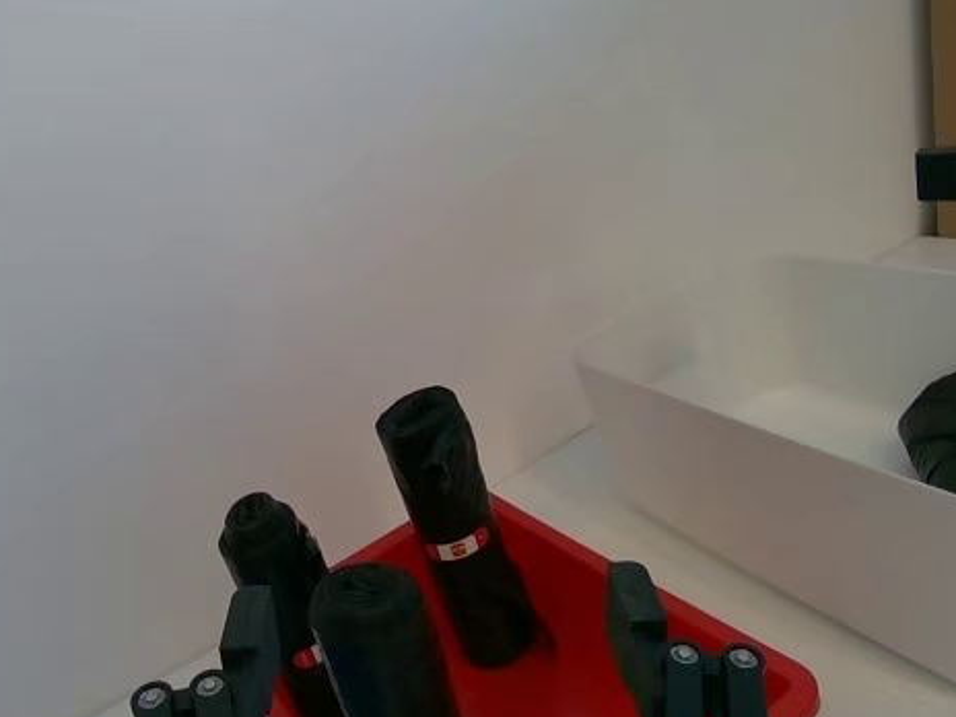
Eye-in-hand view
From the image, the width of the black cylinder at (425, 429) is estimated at 3.9 centimetres.
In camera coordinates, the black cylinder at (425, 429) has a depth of 39.3 centimetres.
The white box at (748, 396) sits 61.5 centimetres from the camera.
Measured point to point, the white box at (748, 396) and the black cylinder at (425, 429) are 33.5 centimetres apart.
